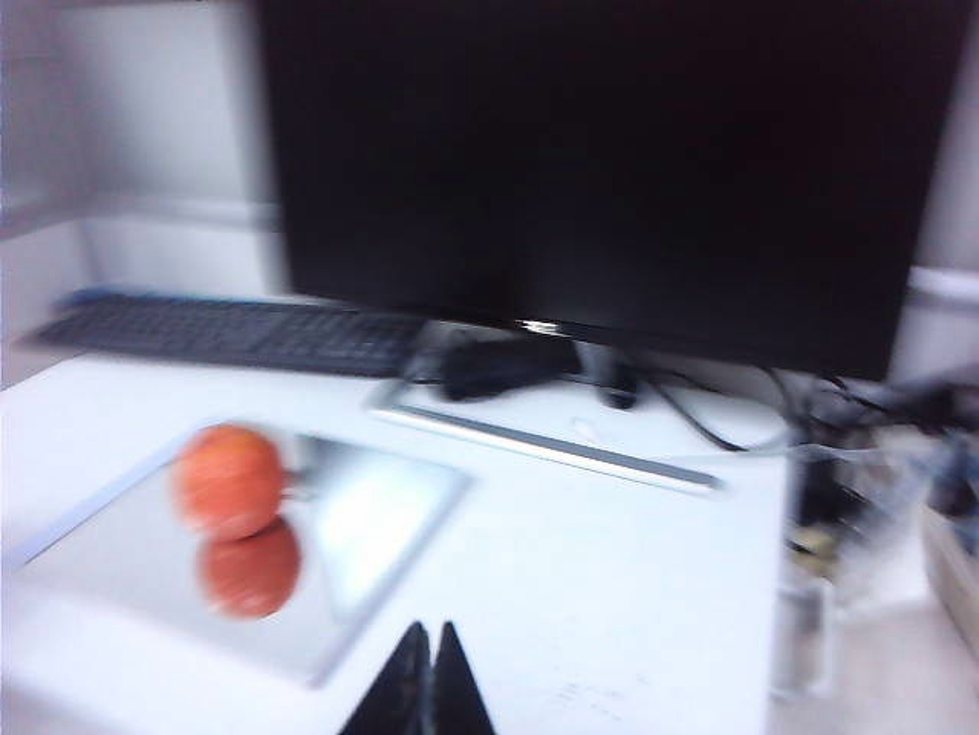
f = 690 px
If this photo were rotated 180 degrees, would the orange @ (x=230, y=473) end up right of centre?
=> yes
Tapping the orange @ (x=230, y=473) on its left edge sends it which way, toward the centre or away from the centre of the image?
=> toward the centre
